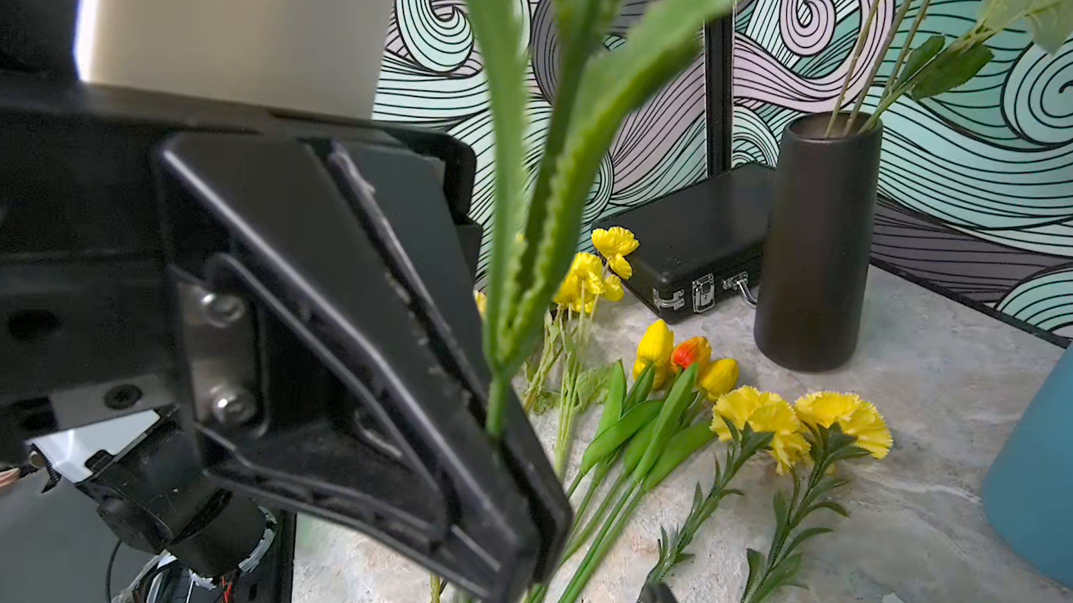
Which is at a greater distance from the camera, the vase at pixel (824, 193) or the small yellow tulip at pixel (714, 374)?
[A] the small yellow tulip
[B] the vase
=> A
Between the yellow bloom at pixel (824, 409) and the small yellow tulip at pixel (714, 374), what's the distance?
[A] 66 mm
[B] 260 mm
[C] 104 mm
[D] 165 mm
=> C
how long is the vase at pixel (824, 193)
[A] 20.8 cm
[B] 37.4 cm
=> A
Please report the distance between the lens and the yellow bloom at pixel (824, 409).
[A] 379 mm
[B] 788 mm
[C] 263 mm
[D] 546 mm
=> A
